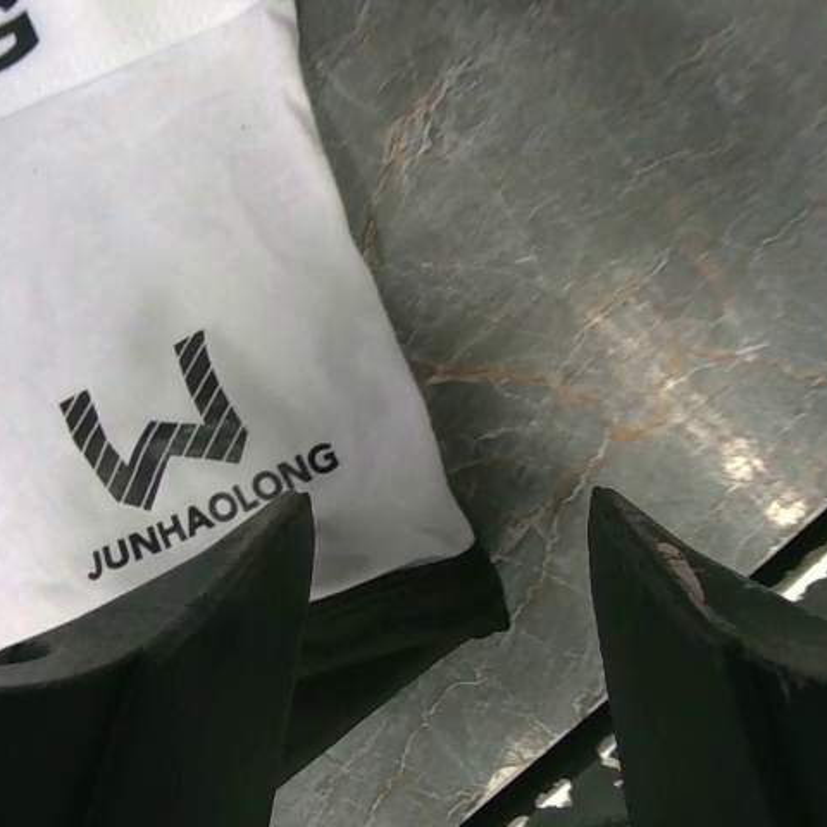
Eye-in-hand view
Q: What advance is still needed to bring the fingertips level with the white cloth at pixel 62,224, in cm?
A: 5.7 cm
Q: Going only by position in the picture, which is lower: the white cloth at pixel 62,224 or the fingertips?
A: The fingertips
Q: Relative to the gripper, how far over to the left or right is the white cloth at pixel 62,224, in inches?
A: Left 3.3 in
